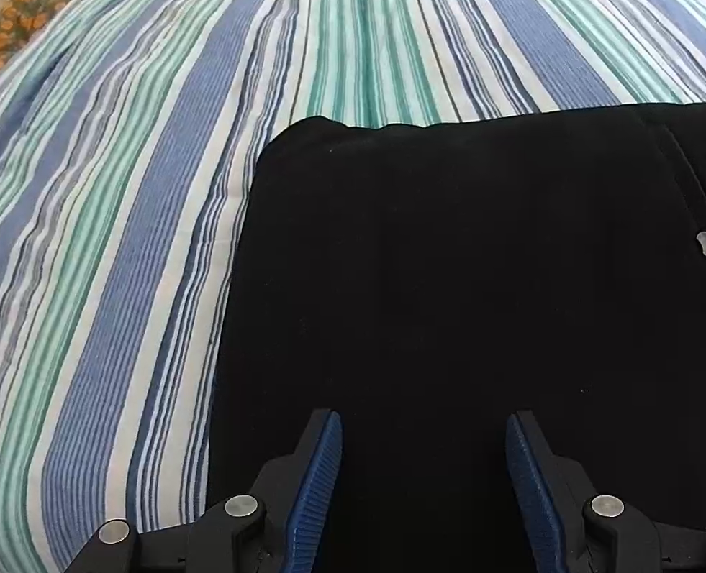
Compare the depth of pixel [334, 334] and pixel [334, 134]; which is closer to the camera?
pixel [334, 334]
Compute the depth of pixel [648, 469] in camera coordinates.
105mm
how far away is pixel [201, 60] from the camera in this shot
409mm
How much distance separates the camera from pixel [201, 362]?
209mm
